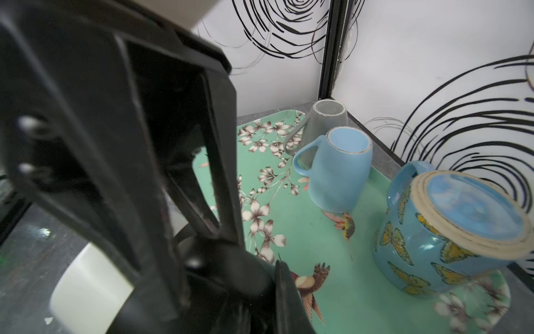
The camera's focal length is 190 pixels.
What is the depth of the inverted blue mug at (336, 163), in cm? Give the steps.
Actual size ≈ 10.6 cm
Opposite edges: (320, 135), (358, 199)
Size in pixels = √((358 − 320)² + (199 − 135)²) = 74 px
Distance from the camera = focal length × actual size ÷ size in pixels = 190 × 10.6 ÷ 74 = 27.2 cm
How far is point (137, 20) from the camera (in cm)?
6.5
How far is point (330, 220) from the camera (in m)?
0.286
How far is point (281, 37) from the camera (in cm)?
49.3
